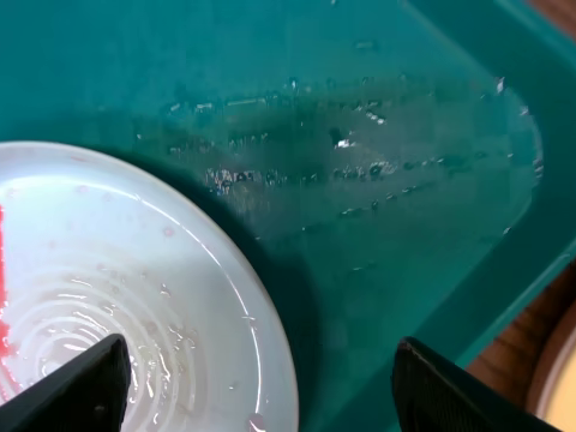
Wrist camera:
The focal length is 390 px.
Prompt: I want to know the distance between the gripper fingertips and the white plate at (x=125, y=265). Round it. Write numbers in words.
Response: Eight centimetres.

